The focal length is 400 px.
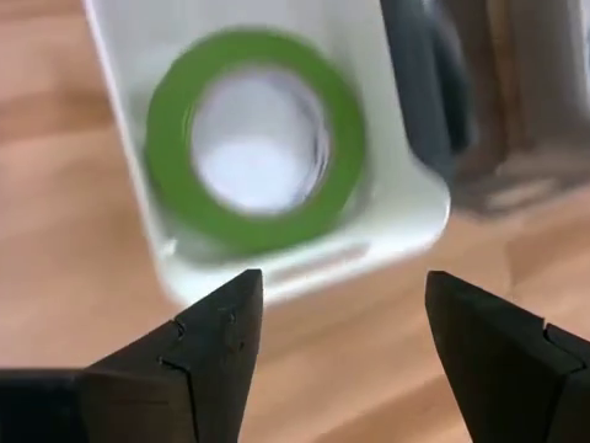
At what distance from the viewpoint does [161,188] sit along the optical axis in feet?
0.662

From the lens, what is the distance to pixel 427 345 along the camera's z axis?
297 millimetres

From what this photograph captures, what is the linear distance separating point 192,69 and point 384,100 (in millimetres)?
101

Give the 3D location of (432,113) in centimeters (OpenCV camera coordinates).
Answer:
(6.9, -5.4, 19.9)

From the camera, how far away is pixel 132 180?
8.85 inches

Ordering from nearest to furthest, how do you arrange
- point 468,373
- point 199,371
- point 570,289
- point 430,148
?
point 199,371 < point 468,373 < point 430,148 < point 570,289

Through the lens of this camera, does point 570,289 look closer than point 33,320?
No

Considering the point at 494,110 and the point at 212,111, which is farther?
the point at 494,110

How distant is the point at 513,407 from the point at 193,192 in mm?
173

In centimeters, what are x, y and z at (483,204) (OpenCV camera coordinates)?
(10.8, -0.9, 22.3)

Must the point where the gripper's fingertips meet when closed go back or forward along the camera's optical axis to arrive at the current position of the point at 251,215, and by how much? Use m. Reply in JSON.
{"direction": "forward", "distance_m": 0.109}

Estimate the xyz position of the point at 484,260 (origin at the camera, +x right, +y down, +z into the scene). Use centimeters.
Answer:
(15.2, 3.1, 31.2)

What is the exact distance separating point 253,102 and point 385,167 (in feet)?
0.282

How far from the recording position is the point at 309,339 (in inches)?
10.44

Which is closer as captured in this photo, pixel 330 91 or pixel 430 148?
pixel 430 148

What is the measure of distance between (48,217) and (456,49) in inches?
9.77

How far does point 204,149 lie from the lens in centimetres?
22.9

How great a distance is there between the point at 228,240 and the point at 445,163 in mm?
120

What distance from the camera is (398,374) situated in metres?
0.290

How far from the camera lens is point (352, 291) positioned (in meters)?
0.274

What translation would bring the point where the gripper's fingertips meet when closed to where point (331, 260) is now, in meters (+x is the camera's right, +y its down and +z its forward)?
(0.004, -0.001, 0.083)

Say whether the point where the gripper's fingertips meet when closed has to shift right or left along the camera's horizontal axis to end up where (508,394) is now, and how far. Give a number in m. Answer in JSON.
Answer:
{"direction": "right", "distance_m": 0.024}

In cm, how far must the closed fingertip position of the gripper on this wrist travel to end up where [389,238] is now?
9.9

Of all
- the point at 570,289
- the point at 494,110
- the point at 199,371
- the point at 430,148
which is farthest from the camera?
the point at 570,289

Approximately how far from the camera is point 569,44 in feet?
0.846

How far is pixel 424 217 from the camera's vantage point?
197mm

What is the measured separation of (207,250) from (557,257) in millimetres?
306
